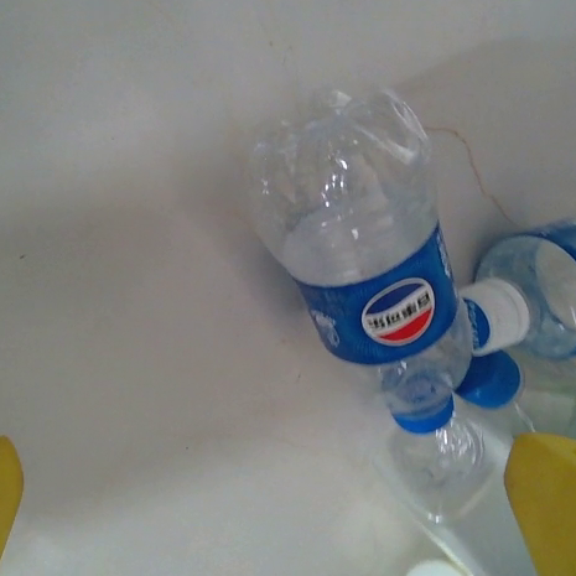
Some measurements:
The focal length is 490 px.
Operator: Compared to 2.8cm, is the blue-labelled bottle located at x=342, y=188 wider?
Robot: Yes.
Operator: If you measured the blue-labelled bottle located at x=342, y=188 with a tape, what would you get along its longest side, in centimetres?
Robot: Approx. 13.1cm.
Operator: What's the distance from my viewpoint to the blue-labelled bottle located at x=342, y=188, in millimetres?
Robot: Approx. 146mm.
